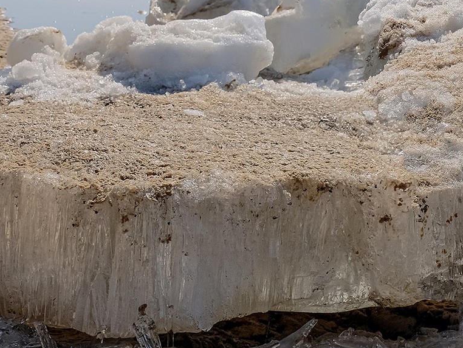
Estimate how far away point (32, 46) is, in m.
4.02
